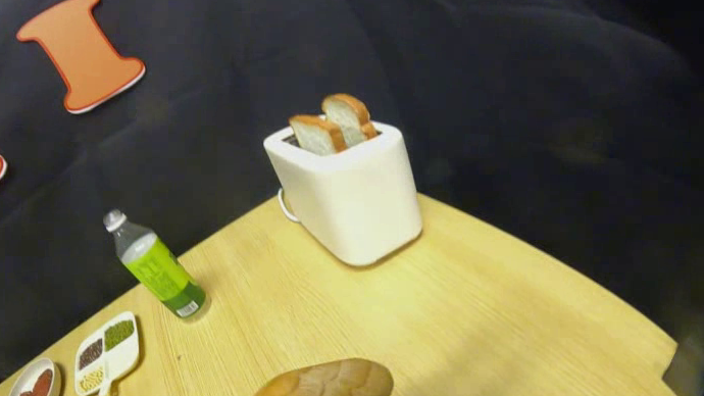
- the surface at <194, 206> depth (from camera): 587 mm.
- viewer distance to the surface at <437, 155>: 770 mm.
- more remote of the surface at <413, 111> and the surface at <237, 288>: The surface at <413, 111>.
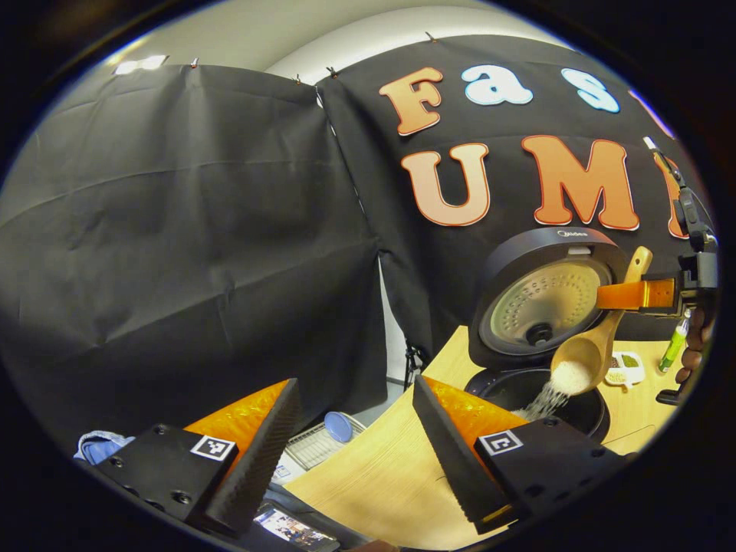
- the surface at <539, 295> depth (from camera): 259 mm.
- viewer distance to the surface at <411, 149>: 810 mm.
- more remote of the surface at <429, 199> and the surface at <450, 443>: The surface at <429, 199>.
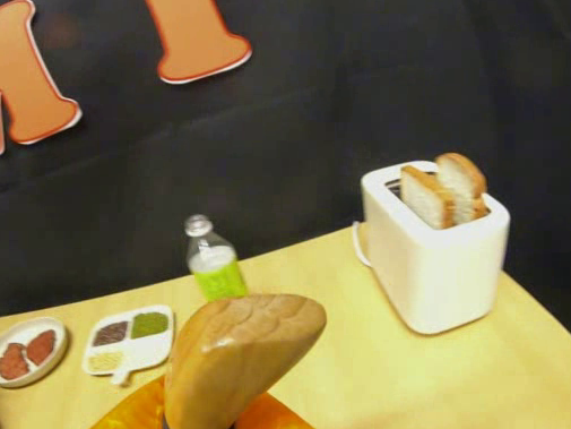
- the white toaster at <434, 251> depth (from camera): 325 mm.
- viewer distance to the surface at <380, 116>: 622 mm.
- more remote of the surface at <363, 391> and the wooden spoon at <238, 359>: The surface at <363, 391>.
